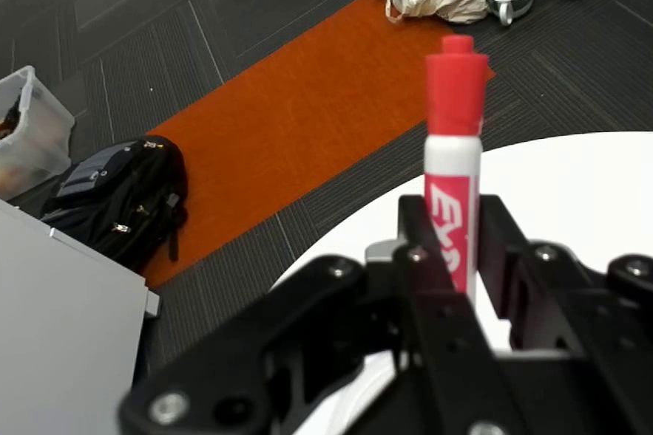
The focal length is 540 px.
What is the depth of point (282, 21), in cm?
186.3
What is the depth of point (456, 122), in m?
0.152
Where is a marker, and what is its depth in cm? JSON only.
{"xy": [455, 66], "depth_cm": 15.0}
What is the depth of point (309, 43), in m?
1.746
